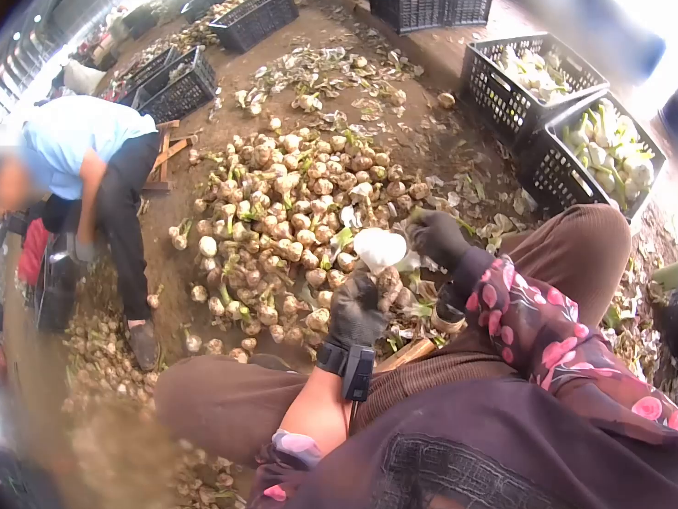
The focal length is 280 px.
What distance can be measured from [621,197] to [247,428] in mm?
995

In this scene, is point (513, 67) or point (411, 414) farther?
point (513, 67)

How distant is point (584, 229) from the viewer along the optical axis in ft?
0.99

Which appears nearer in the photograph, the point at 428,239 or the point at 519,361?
the point at 519,361

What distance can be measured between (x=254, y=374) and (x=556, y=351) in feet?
1.32

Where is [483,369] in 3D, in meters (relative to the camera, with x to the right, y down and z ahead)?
(0.179, 0.145, 0.303)

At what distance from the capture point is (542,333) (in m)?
0.27

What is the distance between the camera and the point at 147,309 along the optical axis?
0.90 metres

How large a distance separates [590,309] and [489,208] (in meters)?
0.49

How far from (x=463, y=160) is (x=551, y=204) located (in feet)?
1.01

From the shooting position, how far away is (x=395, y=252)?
1.119ft

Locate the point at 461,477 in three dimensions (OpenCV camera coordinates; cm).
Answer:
(7.7, 14.9, 13.2)

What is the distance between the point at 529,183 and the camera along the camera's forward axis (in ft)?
2.06

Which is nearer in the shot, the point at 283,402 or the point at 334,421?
the point at 334,421

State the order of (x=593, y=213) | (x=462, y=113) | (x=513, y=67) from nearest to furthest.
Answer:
1. (x=593, y=213)
2. (x=513, y=67)
3. (x=462, y=113)

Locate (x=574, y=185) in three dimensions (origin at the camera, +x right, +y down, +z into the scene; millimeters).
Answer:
(528, -169, 468)

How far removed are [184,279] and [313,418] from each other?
0.79 meters

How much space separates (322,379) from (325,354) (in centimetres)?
3.5

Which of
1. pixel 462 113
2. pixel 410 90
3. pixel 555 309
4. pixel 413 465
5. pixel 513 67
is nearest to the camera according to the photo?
pixel 413 465

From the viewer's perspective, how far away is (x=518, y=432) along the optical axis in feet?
0.47

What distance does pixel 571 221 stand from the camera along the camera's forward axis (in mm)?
325

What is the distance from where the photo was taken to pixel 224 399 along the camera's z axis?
0.33 metres

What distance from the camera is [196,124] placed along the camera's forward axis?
1.20m
